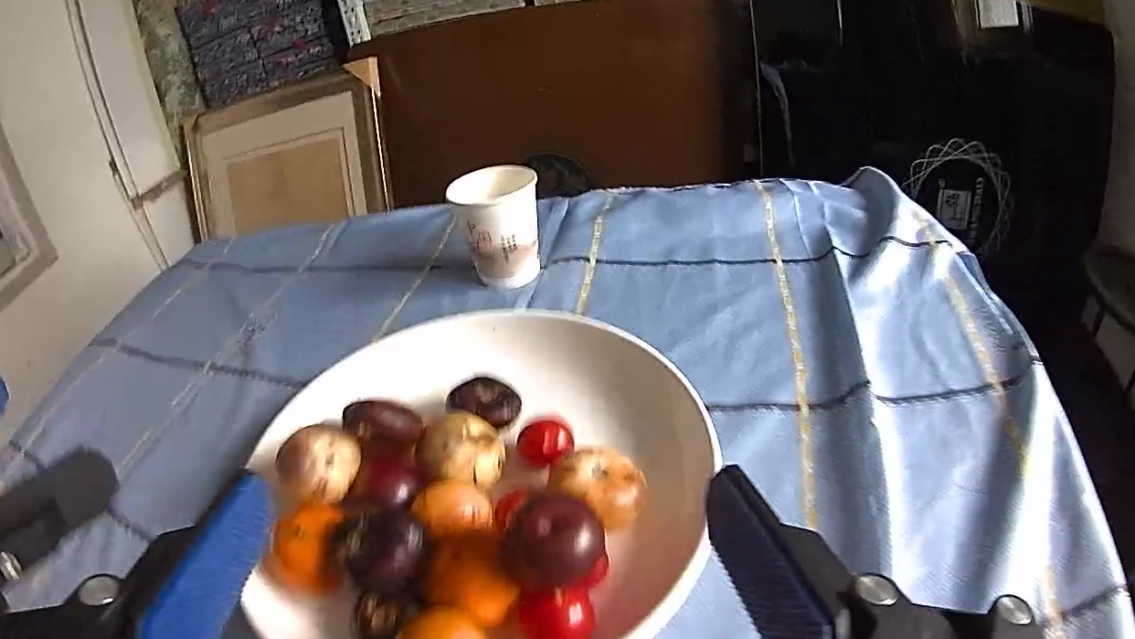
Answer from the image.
Given the paper cup and the red tomato at (556, 620), the object that is smaller in reality is the red tomato.
Pushing the red tomato at (556, 620) to the white bowl at (576, 368) moves it, in depth from the camera, farther
the depth move for the paper cup to reach the red tomato at (556, 620), relative to the camera, is closer
Considering only the image's vertical axis, the way the white bowl at (576, 368) lies from the red tomato at (556, 620) is up.
Considering only the image's vertical axis, the way the white bowl at (576, 368) lies from the paper cup is down.
